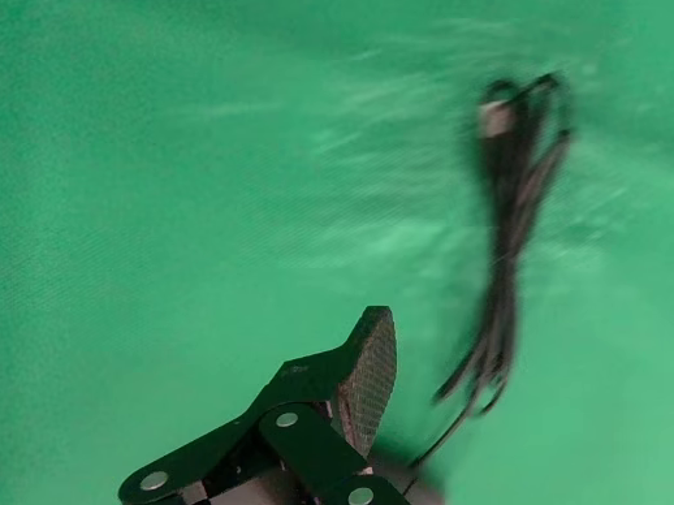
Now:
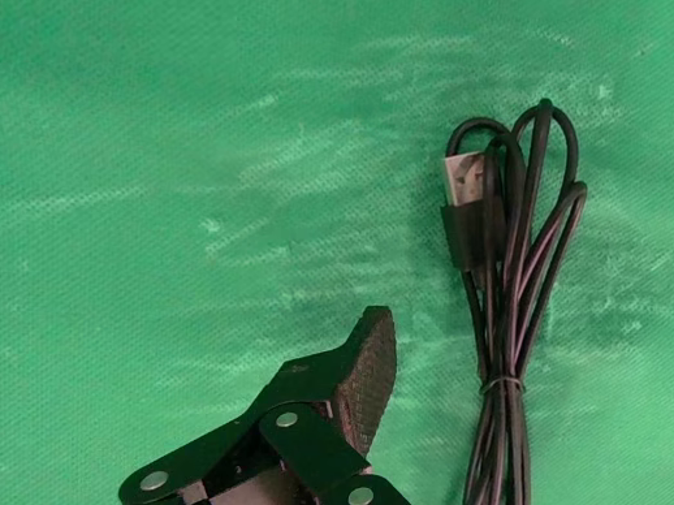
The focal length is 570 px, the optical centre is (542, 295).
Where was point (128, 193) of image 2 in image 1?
[267, 107]
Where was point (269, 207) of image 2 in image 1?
[359, 126]
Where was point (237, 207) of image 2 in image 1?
[338, 124]
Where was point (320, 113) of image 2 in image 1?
[399, 66]
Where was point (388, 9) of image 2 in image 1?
[451, 0]
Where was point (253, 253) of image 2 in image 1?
[345, 156]
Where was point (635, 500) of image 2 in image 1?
[587, 362]
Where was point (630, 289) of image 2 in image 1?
[595, 209]
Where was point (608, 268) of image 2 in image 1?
[581, 192]
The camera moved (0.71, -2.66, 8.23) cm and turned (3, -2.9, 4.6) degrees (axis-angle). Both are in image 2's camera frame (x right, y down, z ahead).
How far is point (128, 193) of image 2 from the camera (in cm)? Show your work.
In image 1: (267, 107)
Lens distortion: small
Without the rotation = (267, 107) rotated by (-3, 2.9, -4.6) degrees = (293, 164)
Parallax in x = 293 - 128 = 165 px
Pixels from centre = 293 - 542 = -249 px
Depth = (focal length * move right - pixels from centre * move ahead) / parallax = (570 * 0.71 - (-249) * 8.23) / 165 = (404.7 - (-2049.27)) / 165 = 2453.97 / 165 = 14.9 cm
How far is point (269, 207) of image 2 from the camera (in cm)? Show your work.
In image 1: (359, 126)
Lens distortion: small
Without the rotation = (359, 126) rotated by (-3, 2.9, -4.6) degrees = (381, 174)
Parallax in x = 381 - 269 = 112 px
Pixels from centre = 381 - 542 = -161 px
Depth = (focal length * move right - pixels from centre * move ahead) / parallax = (570 * 0.71 - (-161) * 8.23) / 112 = (404.7 - (-1325.03)) / 112 = 1729.73 / 112 = 15.4 cm
